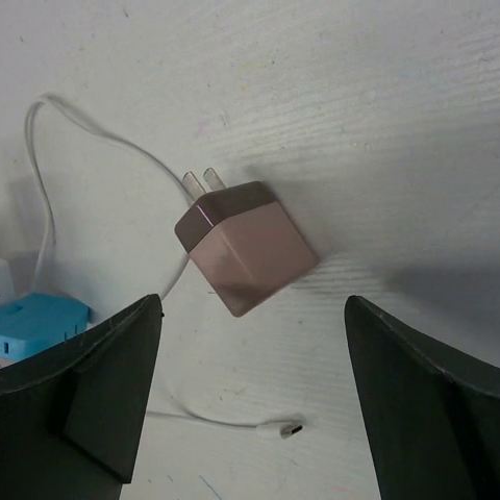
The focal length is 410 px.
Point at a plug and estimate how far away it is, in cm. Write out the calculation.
Location: (246, 248)
Endpoints: (209, 192), (276, 291)
Span in pixels = √((276 - 209)² + (291 - 192)²) = 120 px
Actual span ≈ 4.4 cm
Depth = focal length · actual span / span in pixels = 410 · 4.4 / 120 = 15.0 cm
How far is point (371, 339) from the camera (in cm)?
11.5
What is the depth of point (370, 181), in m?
0.151
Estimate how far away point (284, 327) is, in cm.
19.3
